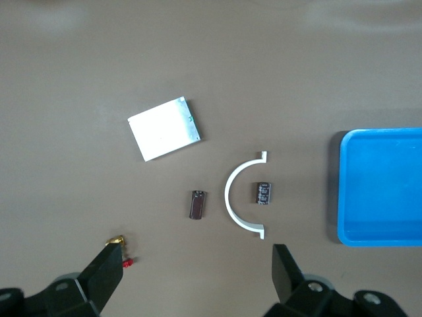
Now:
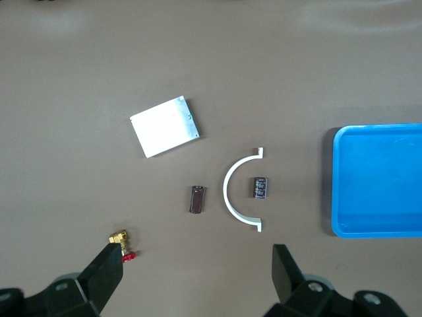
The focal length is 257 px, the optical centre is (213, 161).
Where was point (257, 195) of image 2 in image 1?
[260, 200]
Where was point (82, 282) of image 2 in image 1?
on the gripper
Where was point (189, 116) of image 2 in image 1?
[190, 118]
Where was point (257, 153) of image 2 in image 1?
[260, 157]
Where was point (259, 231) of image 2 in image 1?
[262, 238]
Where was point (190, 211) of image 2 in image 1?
[190, 216]
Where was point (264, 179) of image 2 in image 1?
[267, 185]
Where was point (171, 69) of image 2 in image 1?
[172, 68]
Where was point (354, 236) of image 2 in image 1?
[361, 244]
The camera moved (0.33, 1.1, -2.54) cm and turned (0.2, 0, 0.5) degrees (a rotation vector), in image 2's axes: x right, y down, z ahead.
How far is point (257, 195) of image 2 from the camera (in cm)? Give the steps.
Same point in image 1: (260, 200)
Lens distortion: small
Without the rotation = (260, 200) rotated by (-0.2, 0, -0.5) degrees = (260, 201)
Disparity in y = 201 - 195 = 6 px, too small to triangulate
Depth: about 59.3 cm
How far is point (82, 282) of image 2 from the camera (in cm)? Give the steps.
Same point in image 1: it moves with the camera, so can't triangulate
Depth: about 11.4 cm
